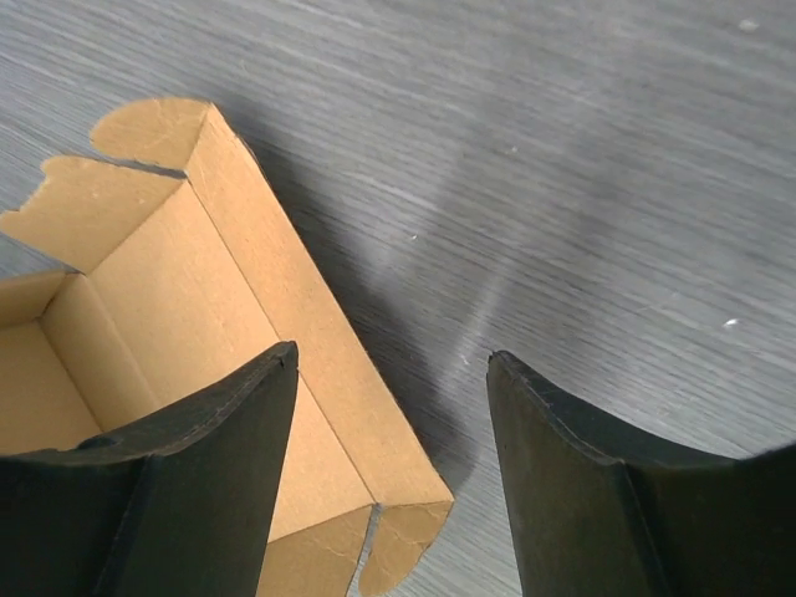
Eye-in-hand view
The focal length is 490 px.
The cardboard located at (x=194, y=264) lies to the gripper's left.
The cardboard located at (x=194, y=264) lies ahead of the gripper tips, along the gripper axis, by 7.8 cm.
